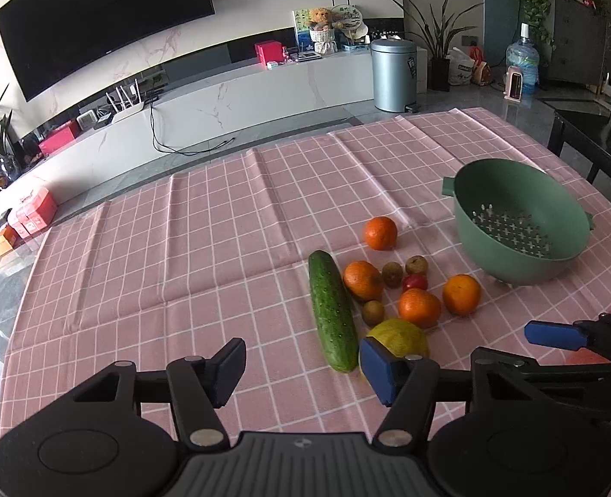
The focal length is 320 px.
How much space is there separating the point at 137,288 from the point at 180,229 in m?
0.125

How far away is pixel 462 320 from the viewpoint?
32.0 cm

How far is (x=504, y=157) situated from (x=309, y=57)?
1.434 m

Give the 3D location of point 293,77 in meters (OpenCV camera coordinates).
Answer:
(-0.064, -0.932, 1.577)

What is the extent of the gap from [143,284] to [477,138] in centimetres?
68.5

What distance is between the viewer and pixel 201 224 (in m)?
0.497

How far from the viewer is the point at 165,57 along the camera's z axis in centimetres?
147.1

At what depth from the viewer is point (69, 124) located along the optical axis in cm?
142.0

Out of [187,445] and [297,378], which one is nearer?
[187,445]

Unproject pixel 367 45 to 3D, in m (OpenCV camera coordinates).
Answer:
(0.371, -1.231, 1.633)

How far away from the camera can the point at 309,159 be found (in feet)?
1.927

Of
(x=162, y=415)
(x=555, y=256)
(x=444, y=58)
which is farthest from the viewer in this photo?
(x=444, y=58)

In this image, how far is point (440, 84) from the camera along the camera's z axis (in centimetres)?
182.2

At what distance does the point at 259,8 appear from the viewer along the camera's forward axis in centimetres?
144.3

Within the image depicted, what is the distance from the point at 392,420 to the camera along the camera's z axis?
65 millimetres

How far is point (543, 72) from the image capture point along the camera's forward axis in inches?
71.73

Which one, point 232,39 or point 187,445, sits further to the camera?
point 232,39

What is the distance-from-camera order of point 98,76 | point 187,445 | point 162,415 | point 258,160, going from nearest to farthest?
point 187,445 → point 162,415 → point 258,160 → point 98,76

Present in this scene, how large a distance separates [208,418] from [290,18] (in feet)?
6.645

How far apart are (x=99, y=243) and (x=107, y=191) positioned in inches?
49.33

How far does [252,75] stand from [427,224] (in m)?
1.464

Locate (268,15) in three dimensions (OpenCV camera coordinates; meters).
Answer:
(-0.205, -1.349, 1.486)
